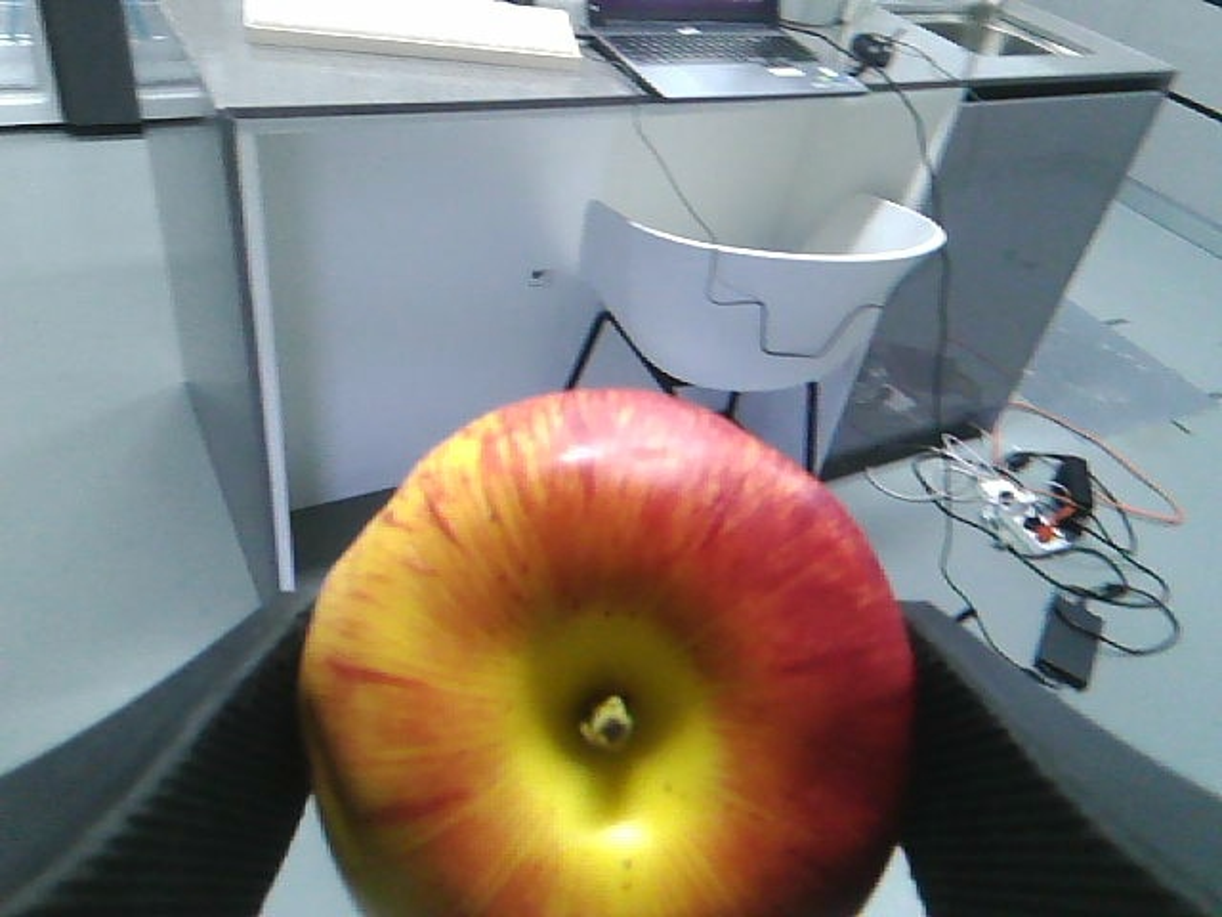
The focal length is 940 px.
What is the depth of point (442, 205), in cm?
154.2
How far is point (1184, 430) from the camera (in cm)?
256.7
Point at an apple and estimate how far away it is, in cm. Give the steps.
Location: (608, 575)
Endpoints: (304, 653), (911, 653)
Size in pixels = 911 - 304 = 607 px
Real size ≈ 6.7 cm
Distance from the camera = focal length · real size / size in pixels = 940 · 6.7 / 607 = 10.4 cm
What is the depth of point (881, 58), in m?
1.490
